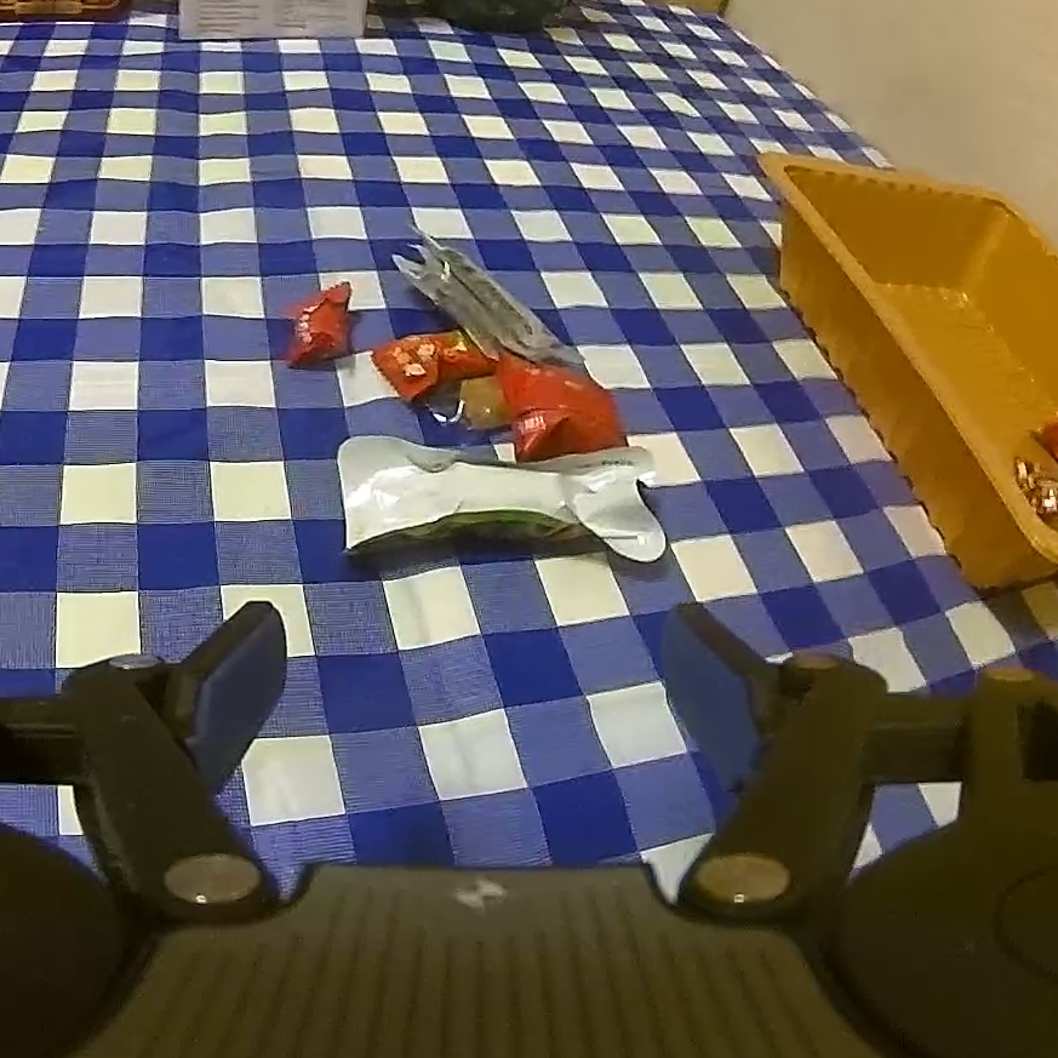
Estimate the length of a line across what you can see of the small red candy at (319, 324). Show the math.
True size ≈ 3.3 cm
Endpoints: (319, 292), (319, 366)
Apparent size = 366 - 292 = 74 px
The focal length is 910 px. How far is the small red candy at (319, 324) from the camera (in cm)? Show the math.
Depth = focal length * true size / apparent size = 910 * 3.3 / 74 = 40.6 cm
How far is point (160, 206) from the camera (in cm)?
43.6
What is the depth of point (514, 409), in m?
0.333
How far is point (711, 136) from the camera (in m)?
0.620
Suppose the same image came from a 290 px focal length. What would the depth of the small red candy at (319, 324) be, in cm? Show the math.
Depth = focal length * true size / apparent size = 290 * 3.3 / 74 = 12.9 cm
